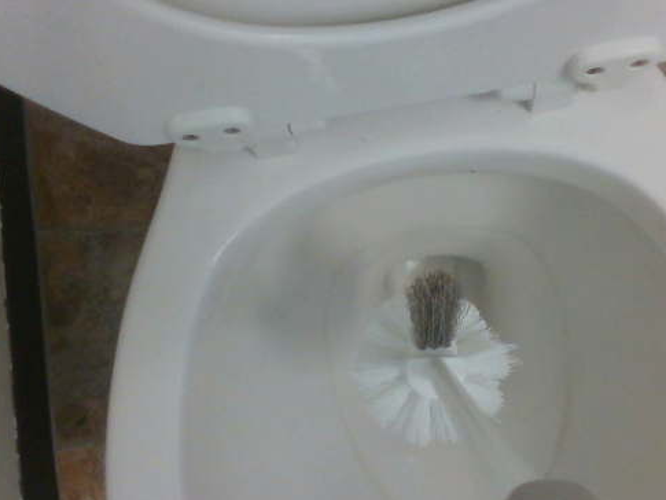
[request] Tell me how far into the scene the surface at (635, 214) sits, measured from the camera. Tell me briefly.
[reply] Estimated at 0.426 m.
[request] What depth does the camera see the surface at (637, 421) at? Tell me briefly.
[reply] About 0.495 m from the camera.
[request] I'm trying to figure out how much farther back the surface at (414, 257) is than the surface at (602, 37). Any idea? Answer in a sentence.
[reply] Depth difference is 0.284 m.
